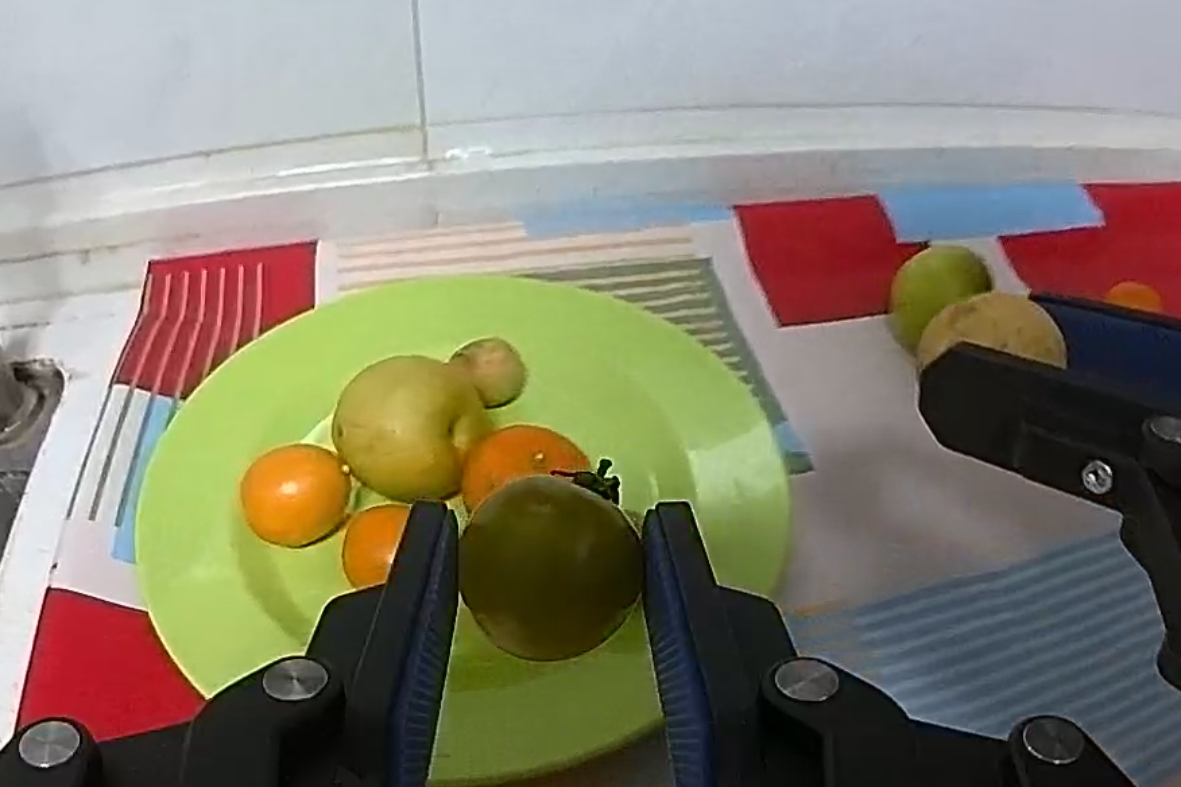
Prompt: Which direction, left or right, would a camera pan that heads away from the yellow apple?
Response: Right.

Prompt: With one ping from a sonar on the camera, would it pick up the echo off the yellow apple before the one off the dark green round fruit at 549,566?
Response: No.

